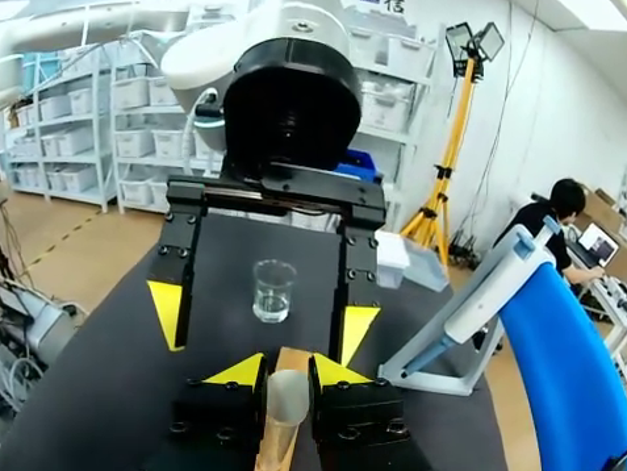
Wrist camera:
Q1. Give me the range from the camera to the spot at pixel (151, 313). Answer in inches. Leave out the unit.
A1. 15.2

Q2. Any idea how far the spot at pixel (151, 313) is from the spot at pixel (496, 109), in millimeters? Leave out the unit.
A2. 2670

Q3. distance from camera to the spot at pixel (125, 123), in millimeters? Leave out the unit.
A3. 2091

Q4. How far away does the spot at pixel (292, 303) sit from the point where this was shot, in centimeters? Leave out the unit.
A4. 47.6

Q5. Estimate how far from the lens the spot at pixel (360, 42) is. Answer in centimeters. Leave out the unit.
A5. 142.6

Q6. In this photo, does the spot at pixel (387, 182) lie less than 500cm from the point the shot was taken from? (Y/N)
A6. Y

